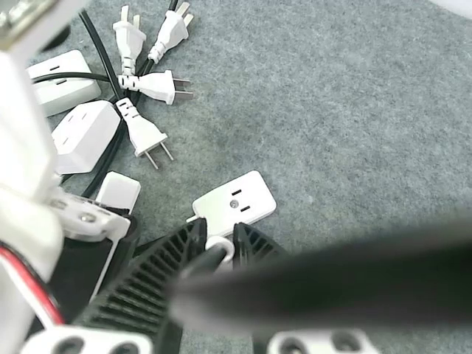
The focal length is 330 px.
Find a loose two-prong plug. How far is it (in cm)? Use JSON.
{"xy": [144, 133], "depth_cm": 22.9}
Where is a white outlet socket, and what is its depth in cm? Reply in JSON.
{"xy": [234, 203], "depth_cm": 21.8}
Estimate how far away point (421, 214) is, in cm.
25.6
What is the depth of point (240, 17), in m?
0.298
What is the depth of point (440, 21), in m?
0.330
